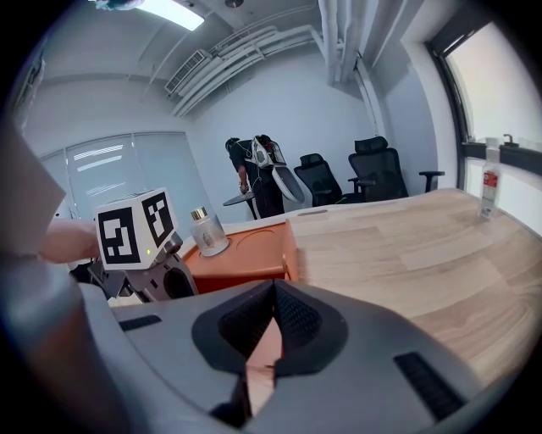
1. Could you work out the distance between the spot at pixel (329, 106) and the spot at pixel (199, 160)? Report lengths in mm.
2513
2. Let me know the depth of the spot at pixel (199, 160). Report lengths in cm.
229.2
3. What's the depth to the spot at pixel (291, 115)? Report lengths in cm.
161.7
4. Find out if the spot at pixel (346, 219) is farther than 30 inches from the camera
No.
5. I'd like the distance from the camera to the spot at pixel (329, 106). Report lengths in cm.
139.8
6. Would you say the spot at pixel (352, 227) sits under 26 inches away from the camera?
Yes.
